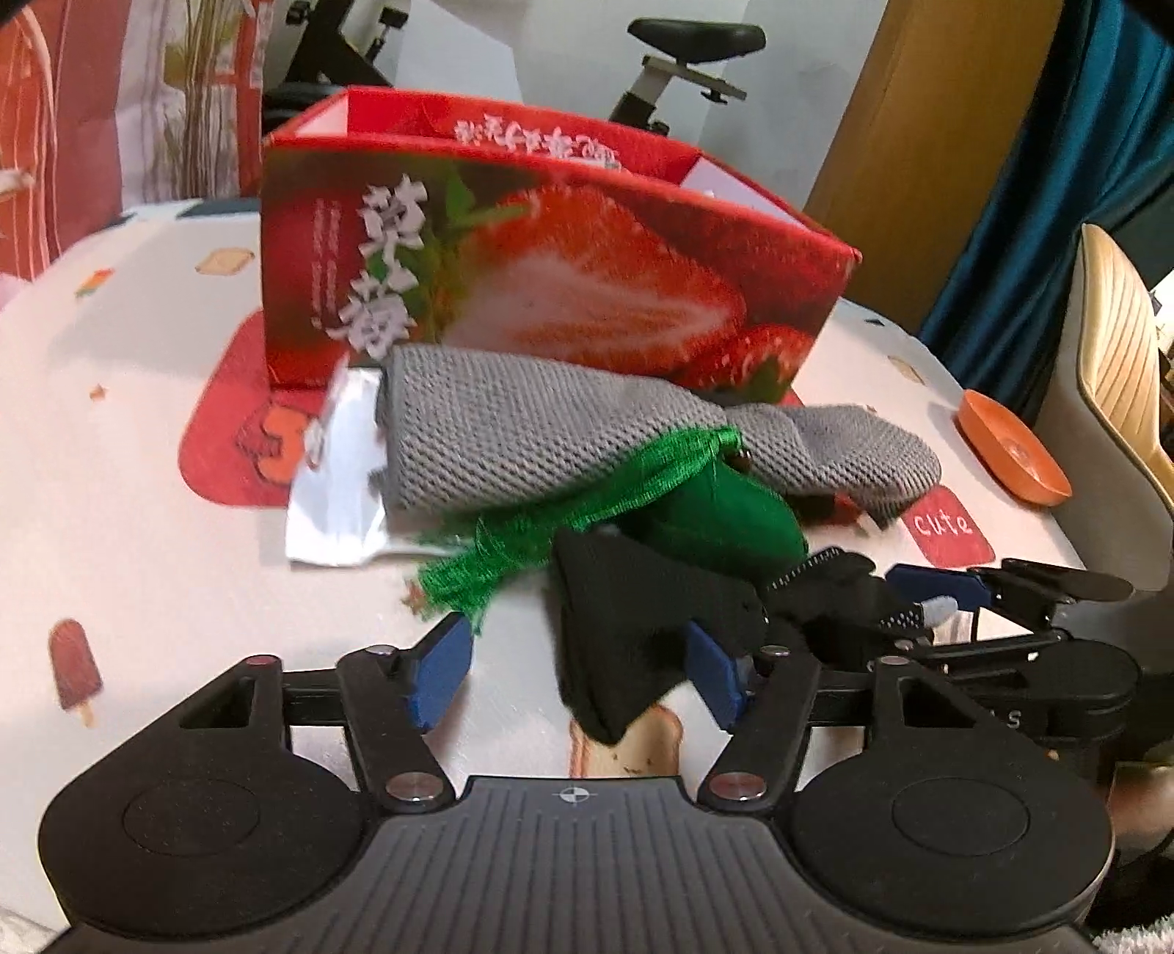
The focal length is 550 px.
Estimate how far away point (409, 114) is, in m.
0.322
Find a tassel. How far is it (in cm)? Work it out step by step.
Position in the image: (511, 538)
Endpoints: (421, 611), (688, 428)
Span in pixels = sqrt((688 - 421)**2 + (611 - 428)**2) = 324 px
True span ~ 11.6 cm
Depth = focal length * true span / span in pixels = 550 * 11.6 / 324 = 19.7 cm
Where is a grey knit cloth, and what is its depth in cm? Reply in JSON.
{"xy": [478, 428], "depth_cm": 18.8}
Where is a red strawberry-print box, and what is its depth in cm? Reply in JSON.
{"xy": [417, 216], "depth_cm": 19.9}
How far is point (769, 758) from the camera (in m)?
0.066
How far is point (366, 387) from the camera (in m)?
0.239
